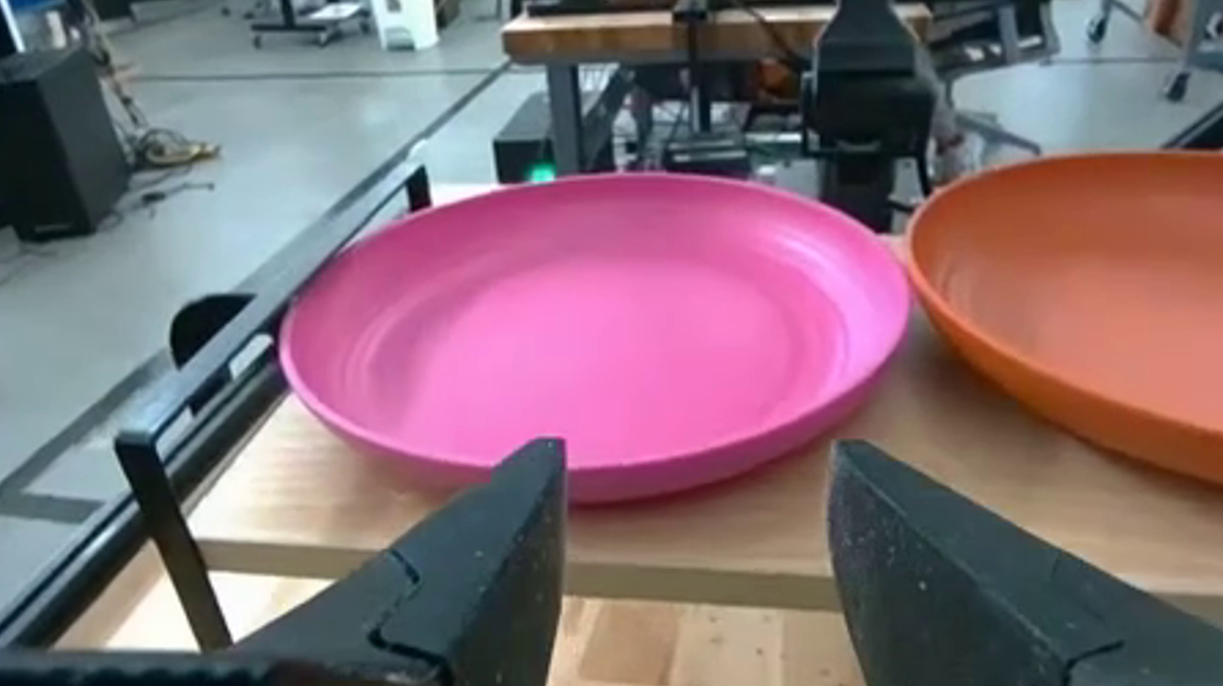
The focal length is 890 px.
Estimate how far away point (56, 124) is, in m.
2.893
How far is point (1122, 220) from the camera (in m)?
0.322
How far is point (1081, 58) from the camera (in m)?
3.773
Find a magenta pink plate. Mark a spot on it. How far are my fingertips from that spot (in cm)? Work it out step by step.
Where the fingertips would meet: pixel (710, 481), depth ≈ 11.0 cm
Magenta pink plate: pixel (651, 316), depth ≈ 30.7 cm
Forward = object depth - fingertip depth = 30.7 - 11.0 = 19.7 cm
Right of the fingertips ≈ -0.2 cm
Down from the fingertips ≈ -2.2 cm
Straight-line distance = √(forward² + right² + down²) = √(19.7² + (-0.2)² + (-2.2)²) = 19.8 cm
